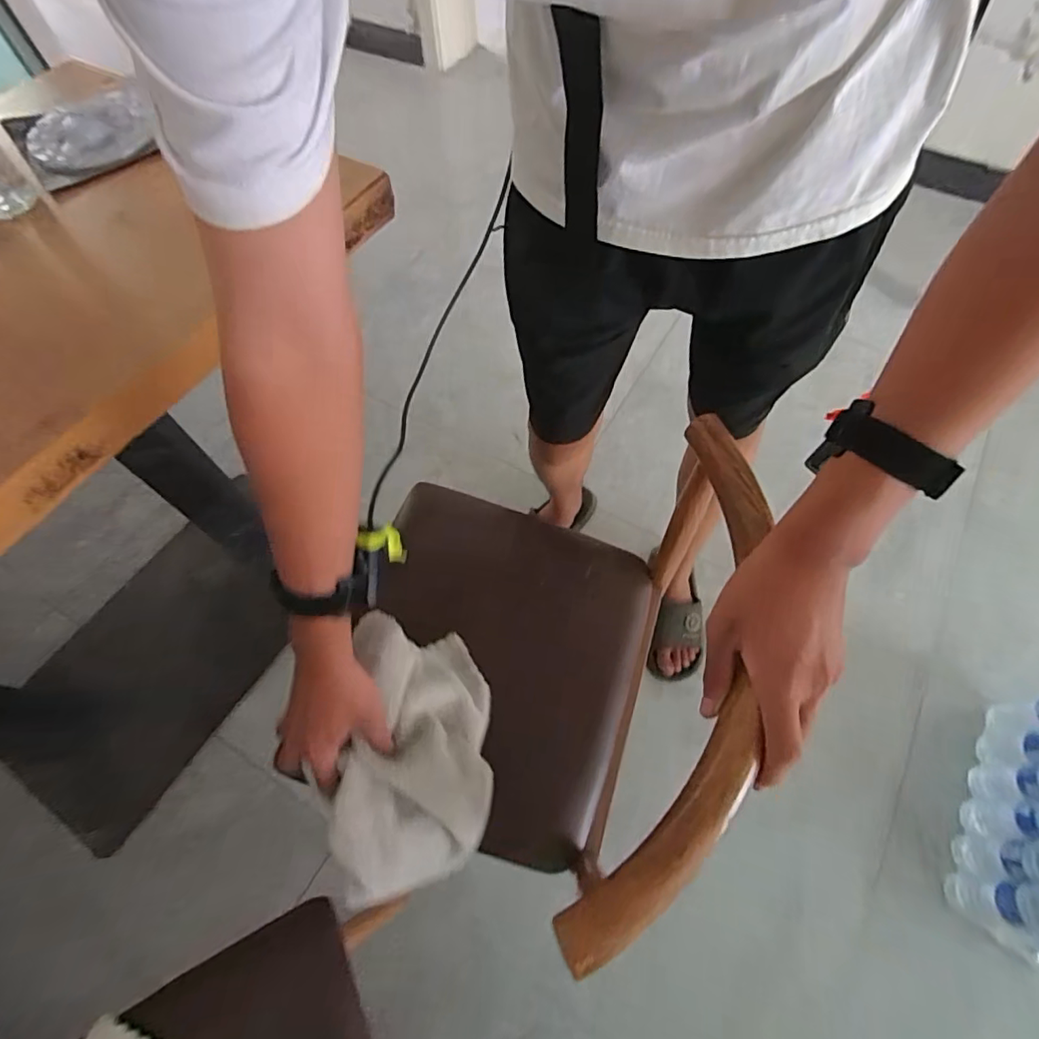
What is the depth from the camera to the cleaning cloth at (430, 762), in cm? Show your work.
Opposite edges: (447, 636), (387, 903)
True span parallel to the image plane: about 26.8 cm
Span in pixels = sqrt((447 - 387)^2 + (903 - 636)^2) = 274 px
Focal length: about 530 px
Depth = focal length * true span / span in pixels = 530 * 26.8 / 274 = 51.8 cm
